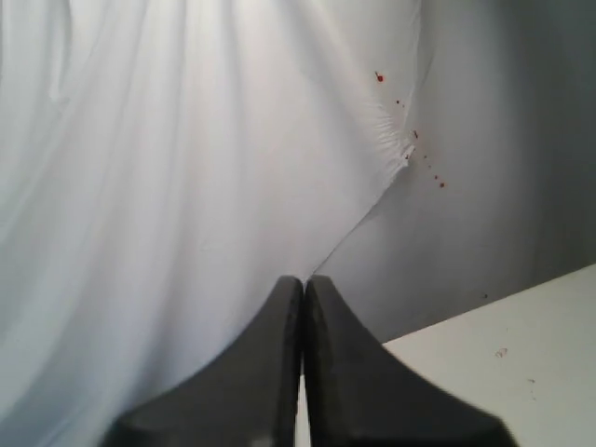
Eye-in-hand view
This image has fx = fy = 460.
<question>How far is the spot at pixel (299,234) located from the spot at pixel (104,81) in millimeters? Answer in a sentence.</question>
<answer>From the spot at pixel (299,234) to the spot at pixel (104,81) it is 503 mm.</answer>
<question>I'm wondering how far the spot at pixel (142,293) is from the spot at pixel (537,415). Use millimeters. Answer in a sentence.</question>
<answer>Measured in 3D, the distance from the spot at pixel (537,415) to the spot at pixel (142,293) is 783 mm.</answer>
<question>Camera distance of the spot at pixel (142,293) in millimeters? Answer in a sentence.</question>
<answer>The depth at the spot at pixel (142,293) is 983 mm.</answer>
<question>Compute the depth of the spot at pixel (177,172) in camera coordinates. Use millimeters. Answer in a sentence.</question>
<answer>The depth at the spot at pixel (177,172) is 940 mm.</answer>
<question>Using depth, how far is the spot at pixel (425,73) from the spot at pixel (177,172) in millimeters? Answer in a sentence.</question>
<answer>As the crow flies, the spot at pixel (425,73) to the spot at pixel (177,172) is 524 mm.</answer>
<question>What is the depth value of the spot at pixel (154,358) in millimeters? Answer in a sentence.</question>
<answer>Seen from the camera, the spot at pixel (154,358) lies at a depth of 1012 mm.</answer>
